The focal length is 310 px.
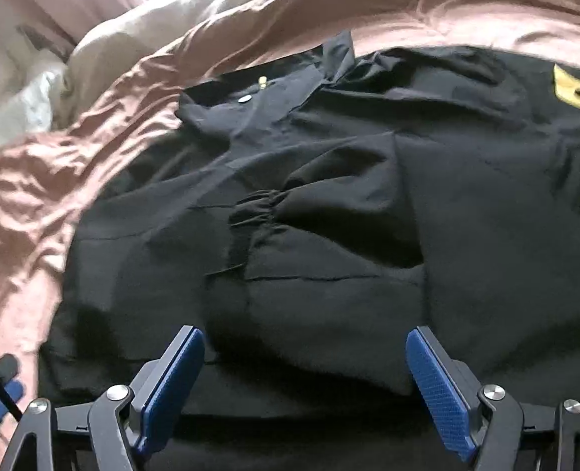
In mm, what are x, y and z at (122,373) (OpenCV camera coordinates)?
(-126, 101, 194)

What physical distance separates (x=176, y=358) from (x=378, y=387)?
10.8cm

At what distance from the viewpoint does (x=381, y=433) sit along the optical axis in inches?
5.40

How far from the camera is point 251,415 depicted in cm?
15.8

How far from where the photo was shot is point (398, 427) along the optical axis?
0.14 metres

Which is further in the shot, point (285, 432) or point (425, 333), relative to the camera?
point (285, 432)

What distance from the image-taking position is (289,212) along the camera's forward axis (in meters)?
0.22

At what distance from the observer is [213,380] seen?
0.18 meters

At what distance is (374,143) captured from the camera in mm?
230

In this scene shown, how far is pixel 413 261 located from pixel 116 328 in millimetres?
225

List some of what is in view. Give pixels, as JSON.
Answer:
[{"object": "gathered cuff", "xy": [258, 205]}]

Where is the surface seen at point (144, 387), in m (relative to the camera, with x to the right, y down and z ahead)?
(-0.041, 0.042, 0.073)

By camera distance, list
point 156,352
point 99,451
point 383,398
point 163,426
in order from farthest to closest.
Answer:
1. point 156,352
2. point 383,398
3. point 163,426
4. point 99,451

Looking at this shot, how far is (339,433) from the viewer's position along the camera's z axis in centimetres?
14.5

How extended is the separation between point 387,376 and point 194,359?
100mm

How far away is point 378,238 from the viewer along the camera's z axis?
193 mm

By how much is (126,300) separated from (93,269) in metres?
0.07

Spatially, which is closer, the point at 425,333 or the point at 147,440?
the point at 147,440
